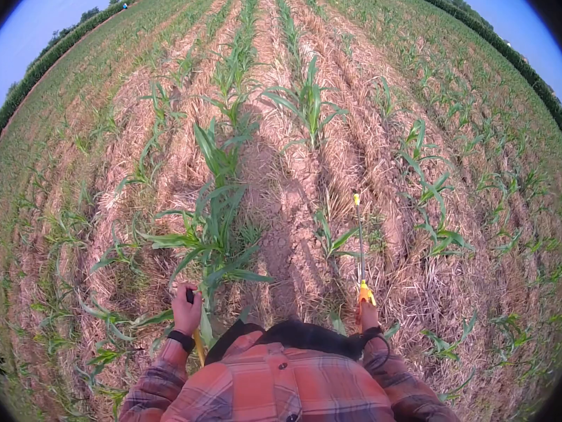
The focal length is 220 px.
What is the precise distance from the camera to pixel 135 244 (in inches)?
49.82

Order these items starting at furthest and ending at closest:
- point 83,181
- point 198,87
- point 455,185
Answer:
1. point 198,87
2. point 455,185
3. point 83,181

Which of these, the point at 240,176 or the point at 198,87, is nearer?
the point at 240,176

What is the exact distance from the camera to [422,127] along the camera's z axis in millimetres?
1355

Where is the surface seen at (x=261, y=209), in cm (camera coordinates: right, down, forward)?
(-13.3, -1.0, 144.1)

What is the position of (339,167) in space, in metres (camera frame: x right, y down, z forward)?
(0.436, -0.319, 1.535)

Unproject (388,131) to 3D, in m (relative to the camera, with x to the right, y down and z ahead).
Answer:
(1.002, -0.742, 1.733)

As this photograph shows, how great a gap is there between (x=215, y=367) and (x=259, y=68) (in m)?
2.705

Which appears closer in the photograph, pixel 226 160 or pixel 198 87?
pixel 226 160

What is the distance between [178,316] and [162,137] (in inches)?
72.20

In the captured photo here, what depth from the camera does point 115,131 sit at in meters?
1.670

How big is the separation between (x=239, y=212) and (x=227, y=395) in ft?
4.281

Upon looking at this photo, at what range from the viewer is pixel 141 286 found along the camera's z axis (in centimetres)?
121.6

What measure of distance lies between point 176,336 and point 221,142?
59.84 inches

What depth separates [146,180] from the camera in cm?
142.9

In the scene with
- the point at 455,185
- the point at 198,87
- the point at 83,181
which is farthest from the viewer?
the point at 198,87

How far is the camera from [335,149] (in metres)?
1.553

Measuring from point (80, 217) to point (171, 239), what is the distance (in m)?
1.148

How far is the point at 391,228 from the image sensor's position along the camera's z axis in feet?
4.323

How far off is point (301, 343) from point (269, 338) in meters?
0.086

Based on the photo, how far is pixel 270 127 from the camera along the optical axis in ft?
5.350

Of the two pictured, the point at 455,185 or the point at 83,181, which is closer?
the point at 83,181

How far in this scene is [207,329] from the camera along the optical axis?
28.49 inches
